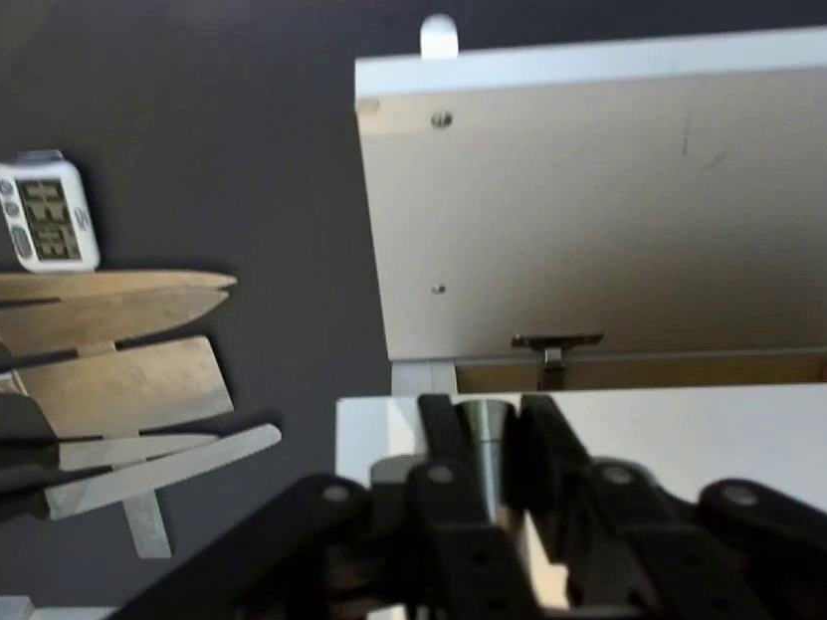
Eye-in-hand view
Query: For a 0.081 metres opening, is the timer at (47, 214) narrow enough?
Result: Yep
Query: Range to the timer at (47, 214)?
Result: 0.529 metres
